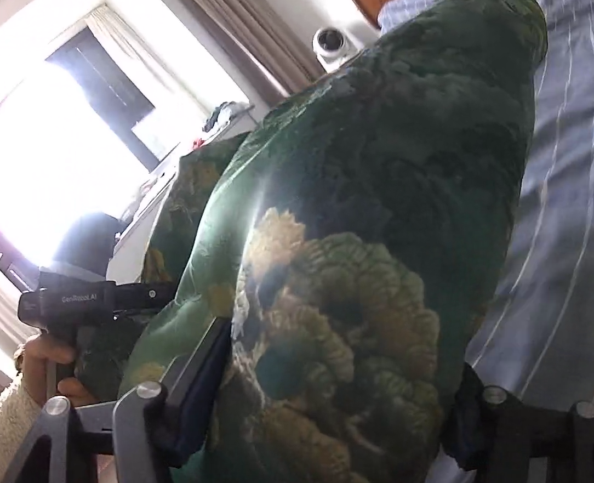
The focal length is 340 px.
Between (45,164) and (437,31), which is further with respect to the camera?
(45,164)

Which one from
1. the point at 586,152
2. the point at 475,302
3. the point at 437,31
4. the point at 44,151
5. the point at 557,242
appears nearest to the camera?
the point at 475,302

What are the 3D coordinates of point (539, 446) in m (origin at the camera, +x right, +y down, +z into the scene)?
(0.059, 0.052, 0.055)

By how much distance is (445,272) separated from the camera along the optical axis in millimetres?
71

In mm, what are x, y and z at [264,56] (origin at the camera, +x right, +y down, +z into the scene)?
(-241, -1259, 2041)

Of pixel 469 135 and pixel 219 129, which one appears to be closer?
pixel 469 135

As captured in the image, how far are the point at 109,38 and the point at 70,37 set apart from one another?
0.406m

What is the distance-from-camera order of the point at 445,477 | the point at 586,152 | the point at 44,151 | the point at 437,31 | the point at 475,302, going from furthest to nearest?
the point at 44,151 > the point at 586,152 > the point at 445,477 > the point at 437,31 > the point at 475,302

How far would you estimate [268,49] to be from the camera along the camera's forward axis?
6.707ft

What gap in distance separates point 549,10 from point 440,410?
35.62 inches

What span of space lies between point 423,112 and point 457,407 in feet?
0.256

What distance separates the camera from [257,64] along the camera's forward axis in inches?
80.35

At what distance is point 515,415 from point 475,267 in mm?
40

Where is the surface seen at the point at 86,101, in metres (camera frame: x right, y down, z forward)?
(-1.725, -1.104, 2.153)

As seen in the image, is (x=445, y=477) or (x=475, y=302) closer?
(x=475, y=302)

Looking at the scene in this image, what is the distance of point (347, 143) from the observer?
0.268 feet

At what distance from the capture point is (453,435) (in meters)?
0.065

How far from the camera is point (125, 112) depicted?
7.694 feet

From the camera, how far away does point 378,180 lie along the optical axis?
7.8 centimetres

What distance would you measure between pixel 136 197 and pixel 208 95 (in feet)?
3.127

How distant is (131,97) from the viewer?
2346 mm

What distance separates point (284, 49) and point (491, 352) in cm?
240.7

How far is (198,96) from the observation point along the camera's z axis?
8.092 ft
